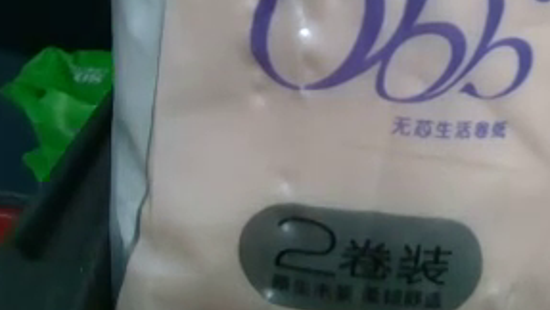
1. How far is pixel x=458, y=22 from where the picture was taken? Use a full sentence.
The distance from the camera to pixel x=458, y=22 is 6.9 cm.
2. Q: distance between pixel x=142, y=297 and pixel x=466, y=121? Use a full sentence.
The actual distance between pixel x=142, y=297 and pixel x=466, y=121 is close to 4.6 cm.
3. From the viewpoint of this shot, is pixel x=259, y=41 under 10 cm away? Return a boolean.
True
